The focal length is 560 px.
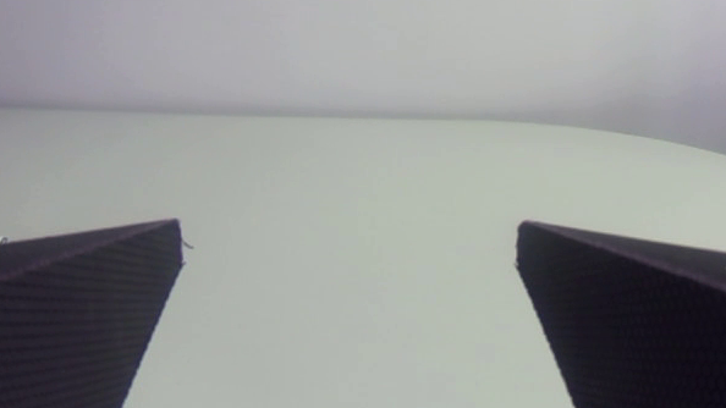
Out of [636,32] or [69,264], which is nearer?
[69,264]

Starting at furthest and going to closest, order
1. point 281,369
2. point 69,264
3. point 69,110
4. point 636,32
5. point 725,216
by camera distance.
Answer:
point 69,110, point 636,32, point 725,216, point 281,369, point 69,264

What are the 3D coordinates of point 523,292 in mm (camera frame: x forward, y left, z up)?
(403, -118, -69)

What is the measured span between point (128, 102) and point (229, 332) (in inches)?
22.55

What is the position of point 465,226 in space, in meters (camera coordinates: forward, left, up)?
(0.500, -0.091, -0.022)

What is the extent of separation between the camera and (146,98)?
803mm

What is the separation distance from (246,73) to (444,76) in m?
0.28

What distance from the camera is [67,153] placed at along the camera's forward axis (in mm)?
639

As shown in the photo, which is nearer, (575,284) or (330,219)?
(575,284)

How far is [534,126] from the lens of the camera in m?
0.75

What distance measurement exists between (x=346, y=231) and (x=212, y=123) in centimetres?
35.4

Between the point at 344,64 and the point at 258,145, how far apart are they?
7.23 inches

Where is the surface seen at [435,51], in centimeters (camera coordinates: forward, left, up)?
(75.3, -10.2, 20.9)

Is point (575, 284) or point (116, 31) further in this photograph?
point (116, 31)

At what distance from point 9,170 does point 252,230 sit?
0.34 meters

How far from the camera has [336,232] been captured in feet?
1.61

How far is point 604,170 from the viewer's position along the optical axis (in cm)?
60.9

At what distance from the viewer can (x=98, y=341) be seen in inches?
3.07

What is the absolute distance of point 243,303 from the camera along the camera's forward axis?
395mm

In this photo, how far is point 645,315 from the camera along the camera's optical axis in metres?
0.07

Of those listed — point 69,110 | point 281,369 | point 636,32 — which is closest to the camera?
point 281,369

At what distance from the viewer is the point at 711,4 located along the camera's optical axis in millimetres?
697

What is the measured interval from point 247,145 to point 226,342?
36.6cm
